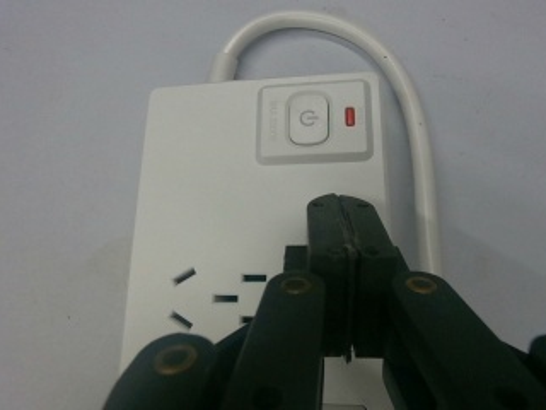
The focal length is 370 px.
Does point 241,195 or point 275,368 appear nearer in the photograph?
point 275,368

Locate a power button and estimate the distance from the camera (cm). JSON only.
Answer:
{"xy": [306, 120], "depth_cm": 12.4}

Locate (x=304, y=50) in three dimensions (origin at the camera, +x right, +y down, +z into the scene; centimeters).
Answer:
(1.4, -6.7, 16.0)

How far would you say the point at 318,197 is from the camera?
11.8 cm

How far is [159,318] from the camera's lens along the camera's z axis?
123 mm

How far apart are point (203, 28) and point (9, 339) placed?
0.158m

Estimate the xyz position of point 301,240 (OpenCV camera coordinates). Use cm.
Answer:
(0.9, 1.1, 11.6)

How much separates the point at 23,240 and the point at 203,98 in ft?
0.344

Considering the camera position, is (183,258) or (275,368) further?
(183,258)

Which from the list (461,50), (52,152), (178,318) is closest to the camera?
(178,318)

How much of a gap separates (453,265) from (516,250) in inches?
0.88

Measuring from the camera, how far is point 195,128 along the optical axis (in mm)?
136

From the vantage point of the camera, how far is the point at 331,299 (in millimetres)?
68

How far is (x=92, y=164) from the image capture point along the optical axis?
172 mm

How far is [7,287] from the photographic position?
0.548 feet

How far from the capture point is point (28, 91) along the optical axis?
0.190 meters

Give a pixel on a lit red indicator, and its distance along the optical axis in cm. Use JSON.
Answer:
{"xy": [350, 113], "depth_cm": 12.1}

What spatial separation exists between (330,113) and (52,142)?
0.438 feet

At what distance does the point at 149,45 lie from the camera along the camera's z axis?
180 mm
